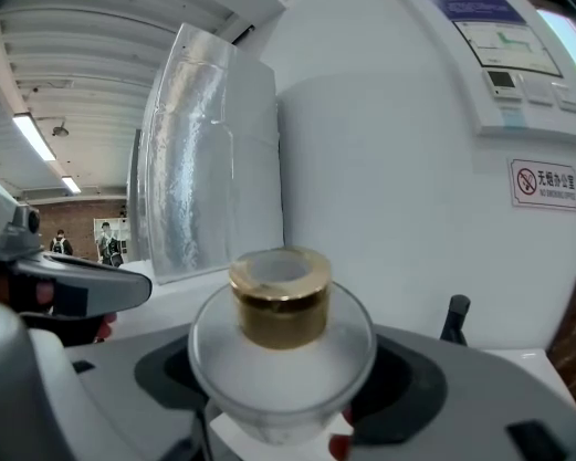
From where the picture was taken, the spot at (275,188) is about 48.1 cm away.
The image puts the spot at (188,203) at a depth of 28.9 cm.
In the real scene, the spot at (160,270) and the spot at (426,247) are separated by 56.3 cm, point to point.
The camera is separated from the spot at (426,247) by 33.6 cm.
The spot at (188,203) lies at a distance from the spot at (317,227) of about 35.3 cm.
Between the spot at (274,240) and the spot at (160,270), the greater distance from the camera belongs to the spot at (274,240).
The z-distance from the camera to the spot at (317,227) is 50.0 cm.
